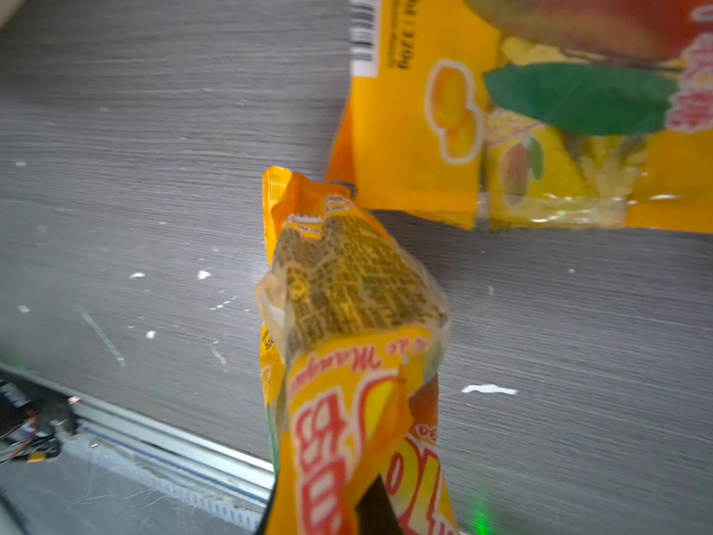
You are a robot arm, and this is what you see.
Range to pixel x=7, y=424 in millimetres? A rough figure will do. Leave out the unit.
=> 382
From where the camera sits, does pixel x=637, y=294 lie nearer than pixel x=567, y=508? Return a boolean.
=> True
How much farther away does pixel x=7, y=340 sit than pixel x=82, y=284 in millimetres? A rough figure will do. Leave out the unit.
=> 94
